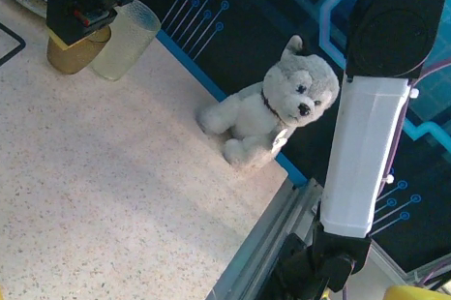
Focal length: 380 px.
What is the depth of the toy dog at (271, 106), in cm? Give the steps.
Physical span ~ 21.3 cm
Edge pixels: (224, 145), (326, 62)
Span in the image = sqrt((326 - 224)**2 + (145 - 62)**2) = 132 px
Distance from the camera = focal length * physical span / span in the image = 380 * 21.3 / 132 = 61.3 cm
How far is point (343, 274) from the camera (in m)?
0.46
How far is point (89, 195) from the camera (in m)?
0.45
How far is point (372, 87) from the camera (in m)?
0.35
